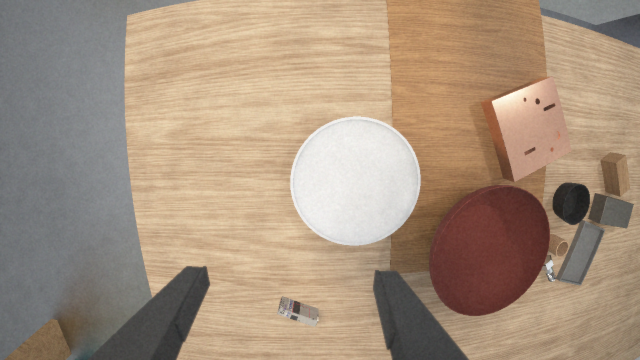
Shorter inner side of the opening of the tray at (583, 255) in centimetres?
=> 6.9 cm
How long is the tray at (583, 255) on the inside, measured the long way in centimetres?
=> 11.2 cm
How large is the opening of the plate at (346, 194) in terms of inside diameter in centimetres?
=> 16.4 cm
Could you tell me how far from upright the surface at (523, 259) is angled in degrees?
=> 35°
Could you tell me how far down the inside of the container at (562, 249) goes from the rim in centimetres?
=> 3.2 cm
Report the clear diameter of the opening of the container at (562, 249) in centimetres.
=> 2.6 cm
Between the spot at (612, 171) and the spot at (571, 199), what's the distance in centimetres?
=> 10.2 cm
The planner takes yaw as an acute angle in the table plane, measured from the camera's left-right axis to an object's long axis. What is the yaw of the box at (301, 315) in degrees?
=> 22°
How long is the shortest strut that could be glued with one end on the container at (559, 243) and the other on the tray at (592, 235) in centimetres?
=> 4.4 cm
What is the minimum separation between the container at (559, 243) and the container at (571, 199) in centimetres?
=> 2.7 cm
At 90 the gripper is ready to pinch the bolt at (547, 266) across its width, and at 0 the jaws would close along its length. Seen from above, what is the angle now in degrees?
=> 51°
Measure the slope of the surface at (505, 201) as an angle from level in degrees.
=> 42°
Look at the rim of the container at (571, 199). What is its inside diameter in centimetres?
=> 6.6 cm
